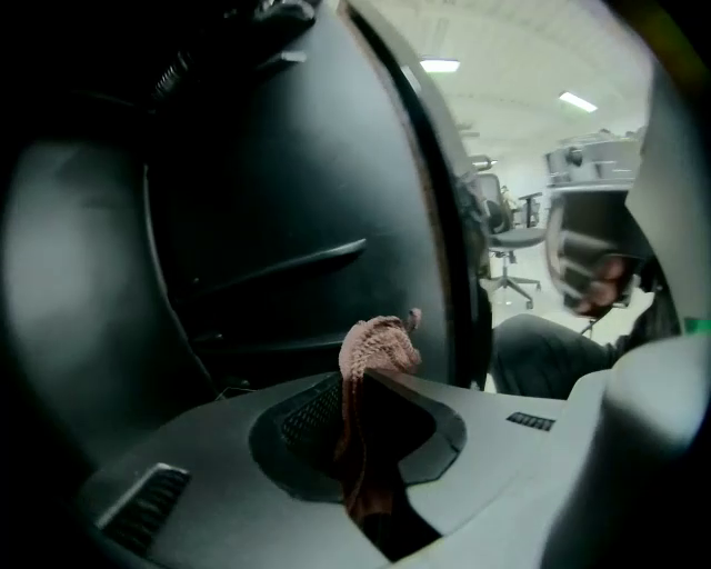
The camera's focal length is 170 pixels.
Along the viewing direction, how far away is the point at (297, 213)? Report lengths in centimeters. 12.1 cm
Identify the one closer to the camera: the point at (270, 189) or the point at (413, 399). the point at (413, 399)
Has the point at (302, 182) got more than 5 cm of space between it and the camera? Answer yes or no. yes
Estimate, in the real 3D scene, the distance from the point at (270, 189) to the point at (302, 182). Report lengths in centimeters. 2.9 cm
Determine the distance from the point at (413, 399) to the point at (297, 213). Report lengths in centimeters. 14.1 cm
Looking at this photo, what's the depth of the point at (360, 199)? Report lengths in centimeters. 11.7 cm
